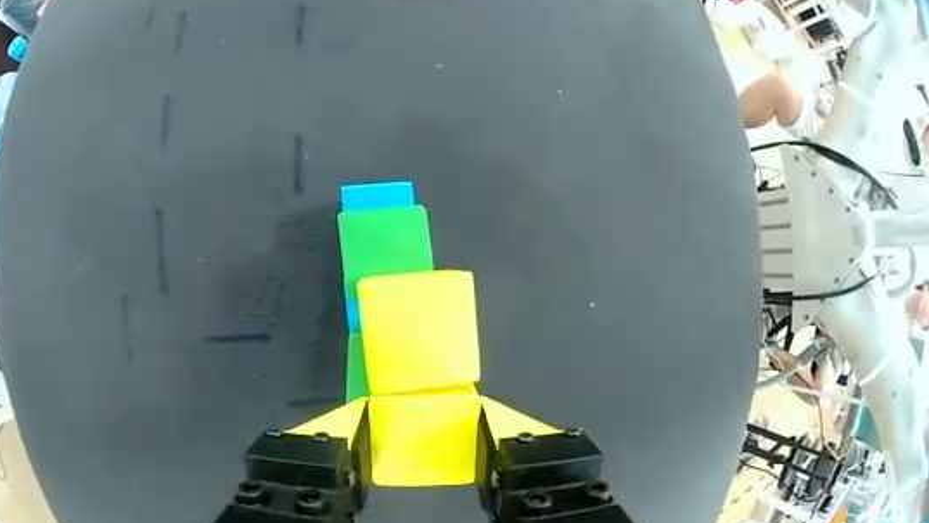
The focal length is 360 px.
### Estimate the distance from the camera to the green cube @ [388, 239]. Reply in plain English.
Depth: 12.1 cm.

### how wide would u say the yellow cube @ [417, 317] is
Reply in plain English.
Best guess: 3.0 cm.

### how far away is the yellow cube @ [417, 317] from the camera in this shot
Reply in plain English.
Approximately 9.3 cm.

